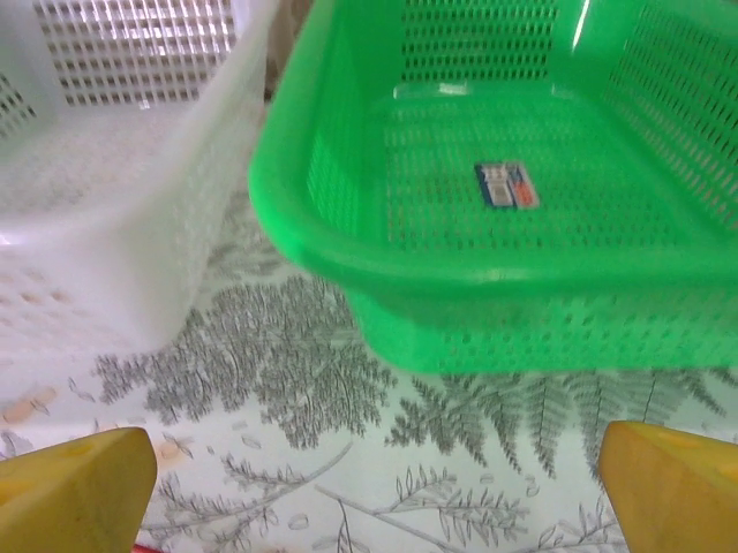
| the spot at pixel (254, 37) vs the white basket at (105, 173) farther | the white basket at (105, 173) |
| more distant: the spot at pixel (277, 533) or the spot at pixel (426, 86) | the spot at pixel (426, 86) |
| Euclidean the spot at pixel (243, 317)–the white basket at (105, 173) | 7.7 inches |
| measured distance the spot at pixel (254, 37) to the spot at pixel (118, 301) | 6.3 inches |
| sensor-to-spot at pixel (248, 100) distance | 11.5 inches |
| dist the spot at pixel (542, 258) to the spot at pixel (248, 100) | 9.6 inches |
